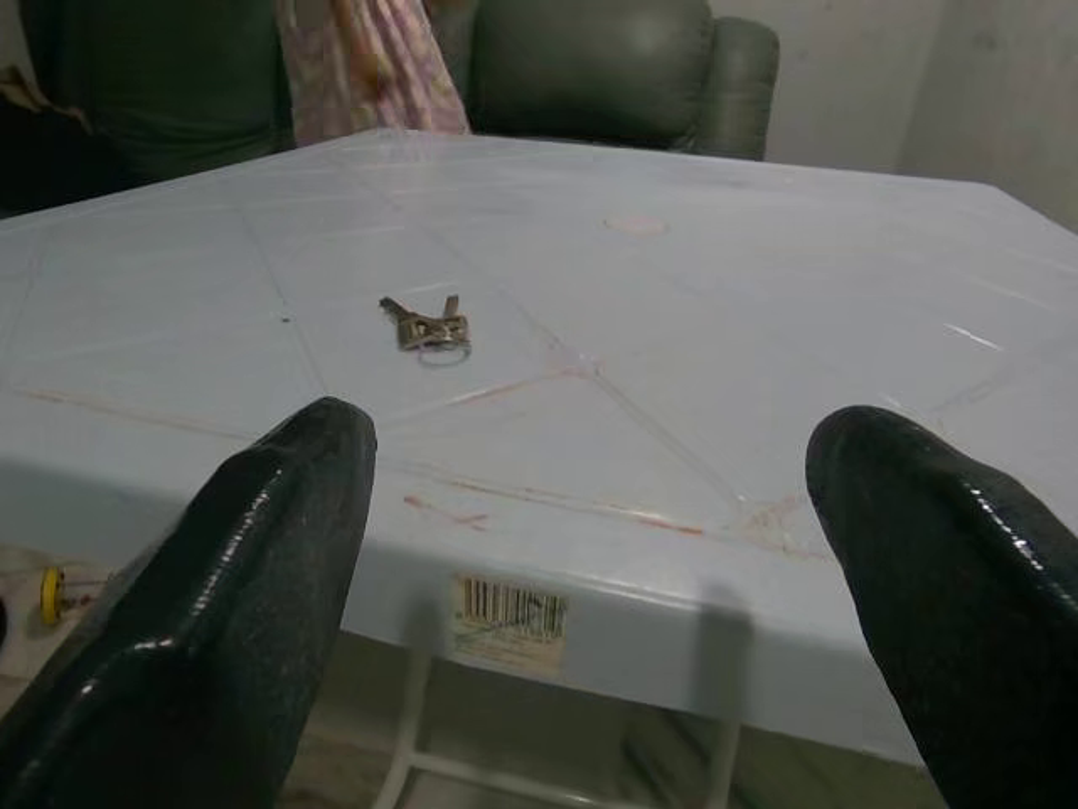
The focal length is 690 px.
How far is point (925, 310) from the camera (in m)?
0.383
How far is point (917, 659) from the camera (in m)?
0.076
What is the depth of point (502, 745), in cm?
90.3
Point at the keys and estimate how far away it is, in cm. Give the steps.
Pixel: (432, 326)
Edge pixels: (394, 323), (467, 323)
Size in the image = 467 - 394 = 73 px
True size ~ 3.2 cm
Depth = focal length * true size / size in the image = 690 * 3.2 / 73 = 30.2 cm
